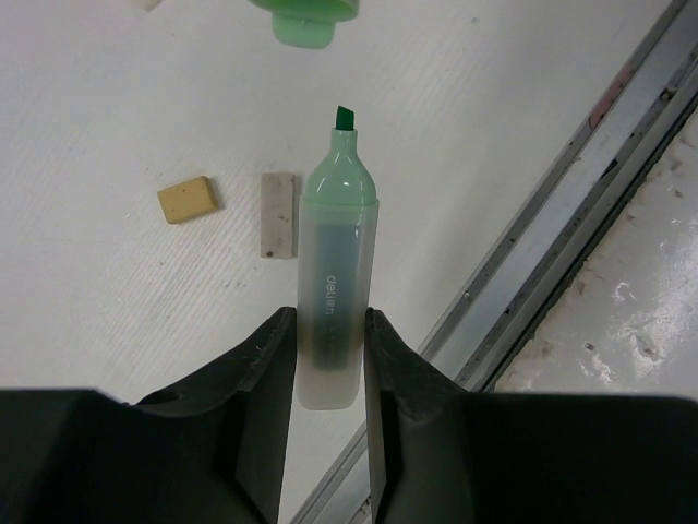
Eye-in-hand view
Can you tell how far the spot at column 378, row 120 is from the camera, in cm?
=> Roughly 27.2 centimeters.
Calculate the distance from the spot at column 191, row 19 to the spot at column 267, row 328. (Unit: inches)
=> Roughly 9.8 inches.
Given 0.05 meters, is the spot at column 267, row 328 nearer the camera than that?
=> no
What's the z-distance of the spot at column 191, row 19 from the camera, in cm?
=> 27.5 centimeters, roughly.
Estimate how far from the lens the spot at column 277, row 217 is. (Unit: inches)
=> About 10.5 inches.
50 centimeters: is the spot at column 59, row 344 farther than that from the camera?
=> no
